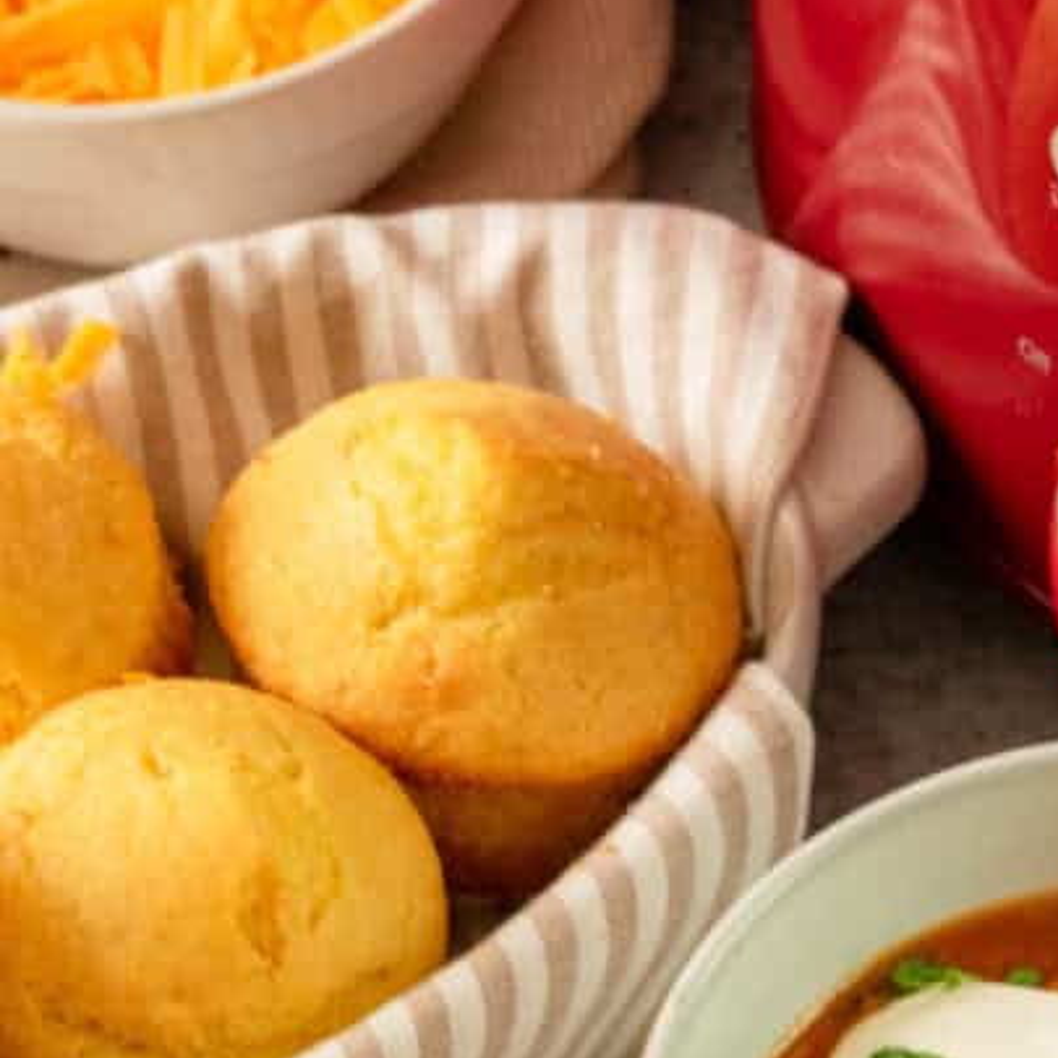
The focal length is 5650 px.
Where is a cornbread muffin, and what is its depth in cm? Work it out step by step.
Pixel: (479, 604)
Edges: (254, 458), (680, 735)
Size in pixels = sqrt((680 - 254)^2 + (735 - 458)^2) = 508 px
Real size ≈ 6.5 cm
Depth = focal length * real size / size in pixels = 5650 * 6.5 / 508 = 72.3 cm
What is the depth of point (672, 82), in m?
0.894
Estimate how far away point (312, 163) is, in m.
0.810
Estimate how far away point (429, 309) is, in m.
0.775
